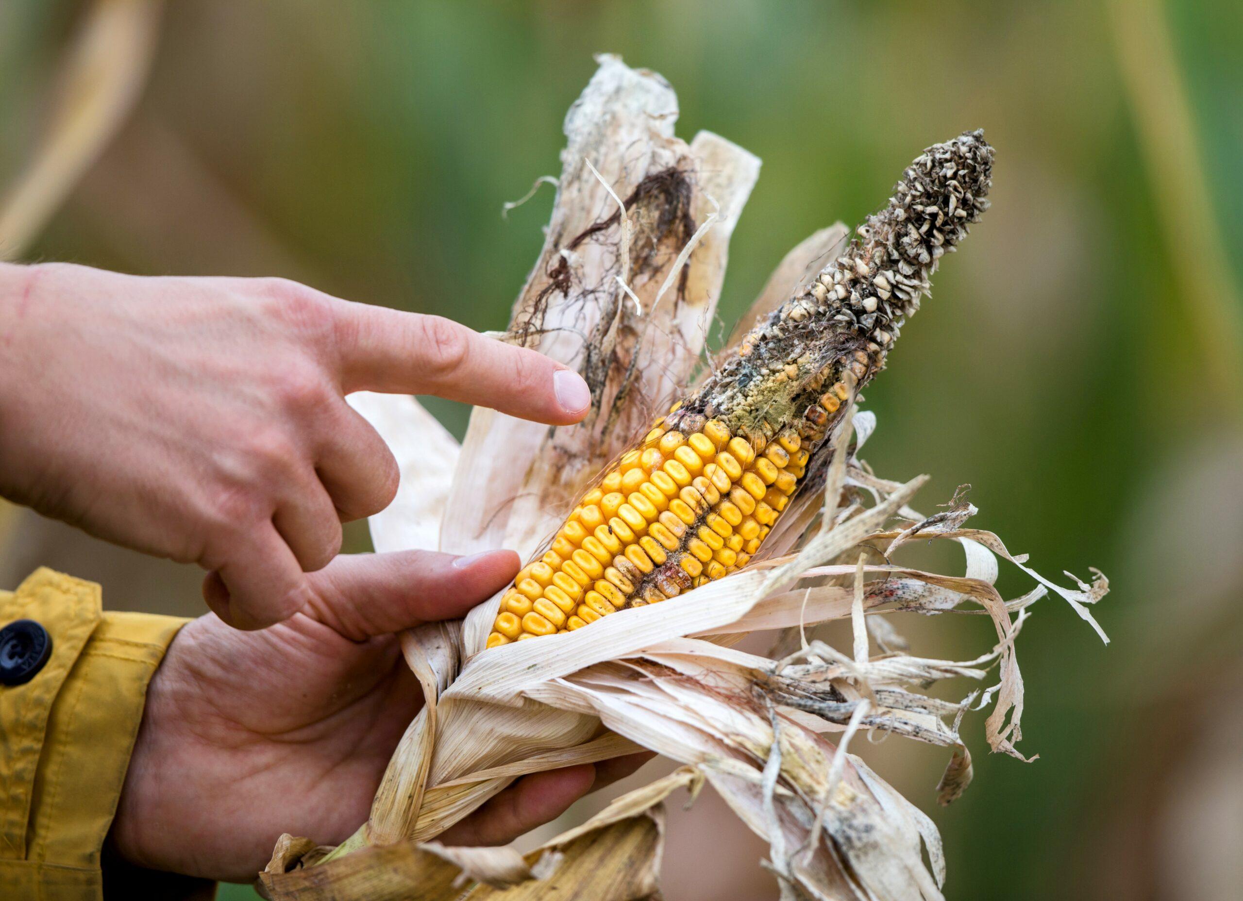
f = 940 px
1. longest dimension the corn cob near <752, 418>
~19.0 centimetres.
2. For this image, determine the depth of the corn cob near <752, 418>.
~25.4 centimetres.
